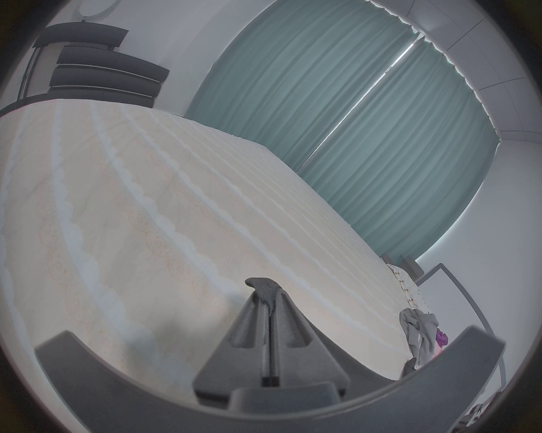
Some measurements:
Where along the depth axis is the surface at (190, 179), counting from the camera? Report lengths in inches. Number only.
7.7
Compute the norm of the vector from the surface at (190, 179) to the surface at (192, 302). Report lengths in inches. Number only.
6.6
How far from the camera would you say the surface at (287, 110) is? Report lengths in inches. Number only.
47.9
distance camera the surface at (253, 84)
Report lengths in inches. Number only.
47.5
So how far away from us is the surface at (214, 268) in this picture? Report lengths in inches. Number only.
5.0
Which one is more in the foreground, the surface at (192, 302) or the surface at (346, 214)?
surface at (192, 302)
